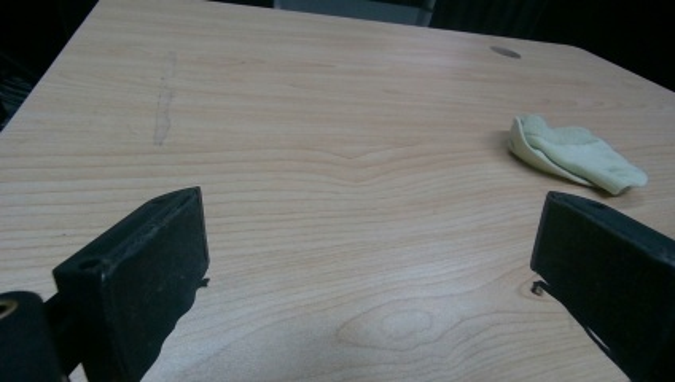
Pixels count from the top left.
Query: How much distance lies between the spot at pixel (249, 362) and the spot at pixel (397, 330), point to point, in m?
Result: About 0.062 meters.
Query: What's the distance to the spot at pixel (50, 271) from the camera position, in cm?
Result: About 14.1 centimeters.
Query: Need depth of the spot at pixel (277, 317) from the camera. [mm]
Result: About 142 millimeters.
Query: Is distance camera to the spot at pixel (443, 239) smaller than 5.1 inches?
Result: Nope.
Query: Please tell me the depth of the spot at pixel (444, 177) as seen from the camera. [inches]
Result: About 9.5 inches.
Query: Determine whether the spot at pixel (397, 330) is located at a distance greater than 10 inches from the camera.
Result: Nope.
